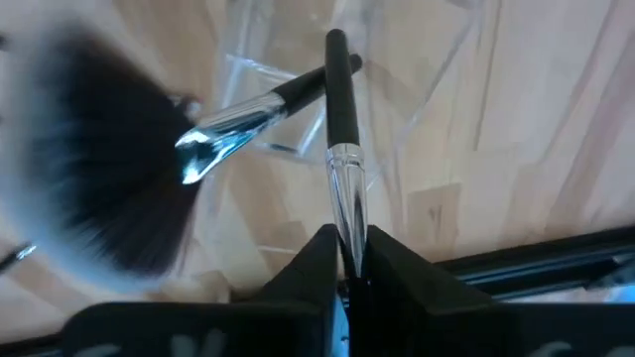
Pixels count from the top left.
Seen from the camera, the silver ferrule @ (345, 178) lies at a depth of 8.5 centimeters.
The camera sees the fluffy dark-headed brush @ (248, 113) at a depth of 10.6 centimeters.
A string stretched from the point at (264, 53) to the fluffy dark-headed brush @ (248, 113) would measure 8.3 centimeters.
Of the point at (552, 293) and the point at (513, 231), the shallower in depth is the point at (513, 231).
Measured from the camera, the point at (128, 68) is 17.4 centimeters away.
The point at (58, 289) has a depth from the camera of 29.6 centimeters.
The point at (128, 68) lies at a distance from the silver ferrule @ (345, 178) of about 15.4 centimeters.
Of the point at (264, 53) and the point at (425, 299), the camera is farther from the point at (264, 53).
